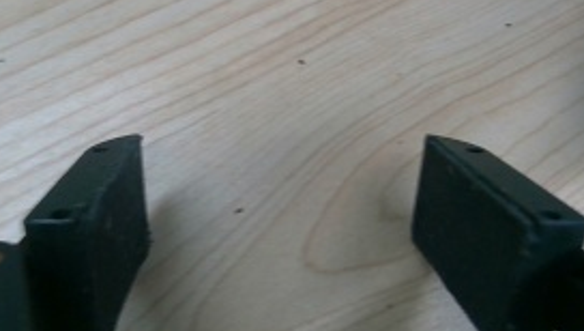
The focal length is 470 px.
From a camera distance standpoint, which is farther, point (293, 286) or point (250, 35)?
point (250, 35)

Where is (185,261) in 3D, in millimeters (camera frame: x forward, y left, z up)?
(103, 24, -22)

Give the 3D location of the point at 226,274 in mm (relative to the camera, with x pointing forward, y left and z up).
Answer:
(102, 15, -24)

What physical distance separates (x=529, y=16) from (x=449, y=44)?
0.087 feet

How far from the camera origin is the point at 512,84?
0.428ft

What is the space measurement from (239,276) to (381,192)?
0.04m

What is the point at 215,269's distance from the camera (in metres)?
0.10

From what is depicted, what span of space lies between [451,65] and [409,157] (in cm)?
3.2

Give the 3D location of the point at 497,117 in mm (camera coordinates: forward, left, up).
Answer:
(126, -52, 12)

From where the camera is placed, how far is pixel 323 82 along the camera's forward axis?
0.13m

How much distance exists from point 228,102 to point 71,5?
5.7 cm

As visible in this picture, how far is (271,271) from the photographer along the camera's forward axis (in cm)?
10.4

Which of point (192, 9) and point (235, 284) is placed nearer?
point (235, 284)

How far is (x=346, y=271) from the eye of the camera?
4.13 inches

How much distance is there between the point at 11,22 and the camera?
12.7 cm

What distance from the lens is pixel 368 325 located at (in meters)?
0.10

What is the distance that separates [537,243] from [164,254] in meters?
0.07

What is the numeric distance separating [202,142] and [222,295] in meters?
0.04

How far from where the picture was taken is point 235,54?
0.13 meters

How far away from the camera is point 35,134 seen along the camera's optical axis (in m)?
0.11
